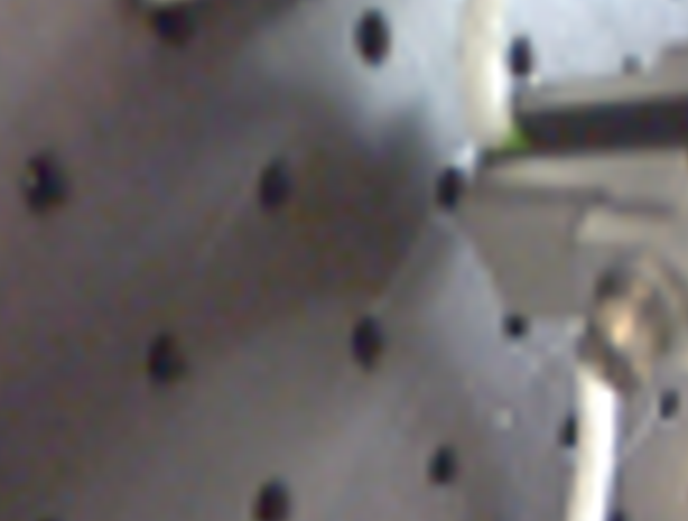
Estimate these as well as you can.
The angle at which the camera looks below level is 50°.
